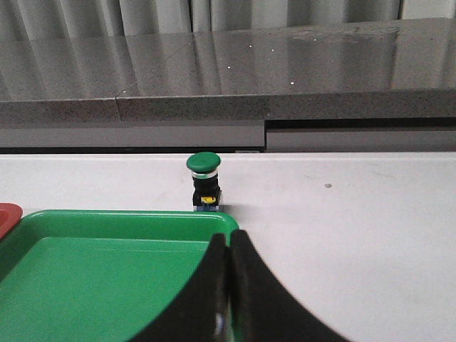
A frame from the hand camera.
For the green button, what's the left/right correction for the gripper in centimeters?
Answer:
2.9 cm to the left.
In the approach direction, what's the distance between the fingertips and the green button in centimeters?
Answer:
About 26.1 cm.
